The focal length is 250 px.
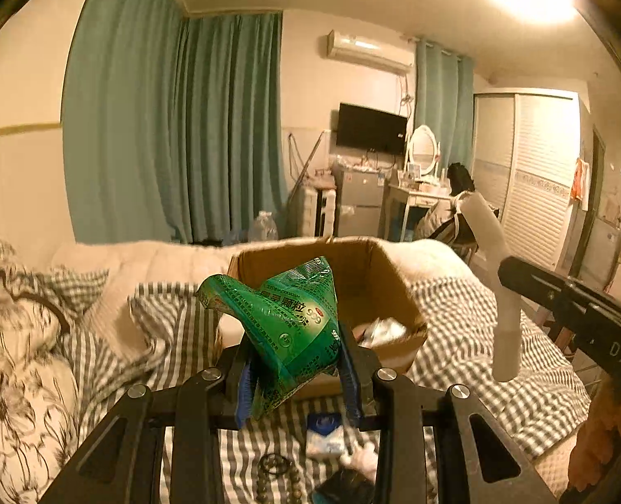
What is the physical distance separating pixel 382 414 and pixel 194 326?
0.417 m

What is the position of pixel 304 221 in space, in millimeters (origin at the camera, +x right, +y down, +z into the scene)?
(-46, -248, 2042)

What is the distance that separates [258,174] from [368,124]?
115.5 cm

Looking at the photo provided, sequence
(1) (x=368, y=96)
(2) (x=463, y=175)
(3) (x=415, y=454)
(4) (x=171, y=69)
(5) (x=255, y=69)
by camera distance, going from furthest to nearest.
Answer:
(2) (x=463, y=175) > (1) (x=368, y=96) > (5) (x=255, y=69) > (4) (x=171, y=69) > (3) (x=415, y=454)

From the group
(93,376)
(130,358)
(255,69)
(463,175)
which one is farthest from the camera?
(463,175)

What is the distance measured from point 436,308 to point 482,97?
303.7cm

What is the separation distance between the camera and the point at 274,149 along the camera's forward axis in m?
2.148

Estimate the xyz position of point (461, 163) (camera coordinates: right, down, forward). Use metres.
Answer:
(1.761, -1.042, 2.439)

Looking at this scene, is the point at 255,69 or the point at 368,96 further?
the point at 368,96

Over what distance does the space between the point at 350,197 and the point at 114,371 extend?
2023 millimetres

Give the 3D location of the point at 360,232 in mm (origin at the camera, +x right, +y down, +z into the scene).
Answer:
(444, -175, 2229)

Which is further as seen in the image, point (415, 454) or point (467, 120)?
point (467, 120)

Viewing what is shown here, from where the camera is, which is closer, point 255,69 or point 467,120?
point 255,69

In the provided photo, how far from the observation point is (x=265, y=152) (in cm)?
214.4

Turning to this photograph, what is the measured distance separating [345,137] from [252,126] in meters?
0.856

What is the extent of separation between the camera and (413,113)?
2.218m

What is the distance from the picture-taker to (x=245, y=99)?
6.402 feet

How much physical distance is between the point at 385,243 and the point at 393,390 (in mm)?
711

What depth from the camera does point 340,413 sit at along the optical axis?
31.7 centimetres

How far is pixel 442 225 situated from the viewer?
1661 millimetres

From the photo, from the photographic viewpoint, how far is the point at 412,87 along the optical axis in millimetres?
2117

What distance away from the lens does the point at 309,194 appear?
6.402ft

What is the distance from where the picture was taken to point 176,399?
61 mm
